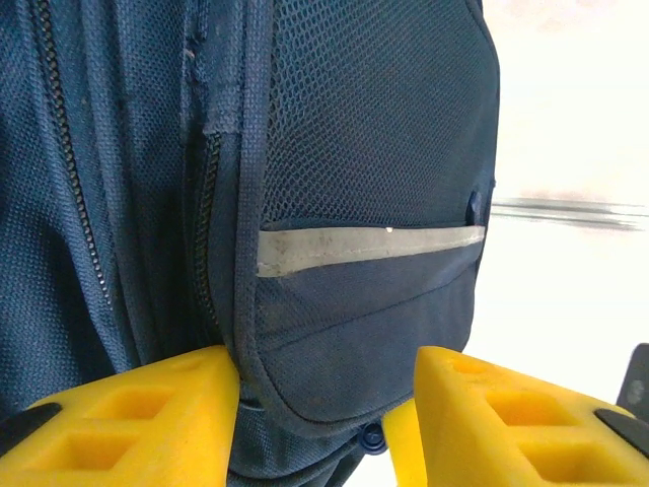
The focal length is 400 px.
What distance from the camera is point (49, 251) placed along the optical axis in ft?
0.28

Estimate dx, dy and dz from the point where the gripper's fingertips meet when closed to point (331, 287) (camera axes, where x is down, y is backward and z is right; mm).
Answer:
(-17, -11, 1)

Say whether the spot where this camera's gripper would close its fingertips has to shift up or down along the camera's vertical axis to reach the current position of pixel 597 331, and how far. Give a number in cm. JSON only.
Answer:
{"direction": "down", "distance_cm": 11.6}

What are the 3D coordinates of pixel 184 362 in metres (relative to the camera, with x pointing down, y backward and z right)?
(0.024, -0.080, -0.028)

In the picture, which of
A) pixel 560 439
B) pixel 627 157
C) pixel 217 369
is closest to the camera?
pixel 560 439

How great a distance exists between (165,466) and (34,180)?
0.06 metres

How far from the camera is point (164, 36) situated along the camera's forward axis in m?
0.08

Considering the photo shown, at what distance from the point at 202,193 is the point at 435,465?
2.82 inches

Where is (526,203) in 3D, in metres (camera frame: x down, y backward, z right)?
(-0.075, -0.773, 0.399)

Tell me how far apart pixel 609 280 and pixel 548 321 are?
0.12 meters

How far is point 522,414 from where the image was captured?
0.07 metres

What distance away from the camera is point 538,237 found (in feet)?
2.49

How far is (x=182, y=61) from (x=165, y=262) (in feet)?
0.14

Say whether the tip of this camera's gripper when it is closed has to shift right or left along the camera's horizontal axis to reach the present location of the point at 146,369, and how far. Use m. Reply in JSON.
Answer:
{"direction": "left", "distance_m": 0.035}

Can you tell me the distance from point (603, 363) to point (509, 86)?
450 mm

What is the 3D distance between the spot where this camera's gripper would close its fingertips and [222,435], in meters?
0.03

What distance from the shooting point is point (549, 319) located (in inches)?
26.69

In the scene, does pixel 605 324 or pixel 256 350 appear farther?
pixel 605 324

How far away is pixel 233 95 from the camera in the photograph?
0.243ft

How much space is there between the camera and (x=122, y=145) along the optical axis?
7.8cm

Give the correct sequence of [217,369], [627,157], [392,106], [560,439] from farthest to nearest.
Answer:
[627,157], [392,106], [217,369], [560,439]

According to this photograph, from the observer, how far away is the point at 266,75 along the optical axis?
0.246 feet

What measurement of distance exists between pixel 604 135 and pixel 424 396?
64.8cm

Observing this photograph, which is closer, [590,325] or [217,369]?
[217,369]

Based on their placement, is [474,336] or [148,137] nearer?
[148,137]

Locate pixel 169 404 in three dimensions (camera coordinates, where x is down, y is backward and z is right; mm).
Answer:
(27, -66, -26)

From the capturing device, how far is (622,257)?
0.68 meters
